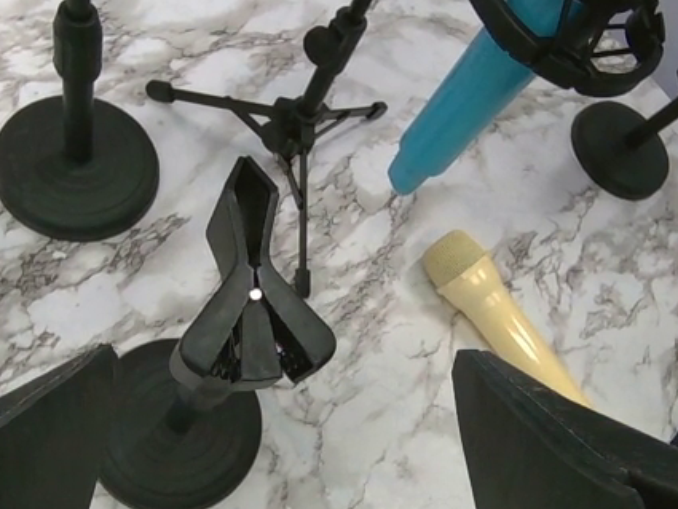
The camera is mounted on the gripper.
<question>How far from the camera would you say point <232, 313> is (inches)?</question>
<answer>7.7in.</answer>
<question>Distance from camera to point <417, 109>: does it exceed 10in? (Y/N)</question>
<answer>Y.</answer>
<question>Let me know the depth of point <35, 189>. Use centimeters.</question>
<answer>40.3cm.</answer>
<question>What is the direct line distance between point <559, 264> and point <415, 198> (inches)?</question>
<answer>5.7in.</answer>
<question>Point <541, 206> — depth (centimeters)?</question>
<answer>58.4cm.</answer>
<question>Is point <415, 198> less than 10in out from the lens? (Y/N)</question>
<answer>N.</answer>
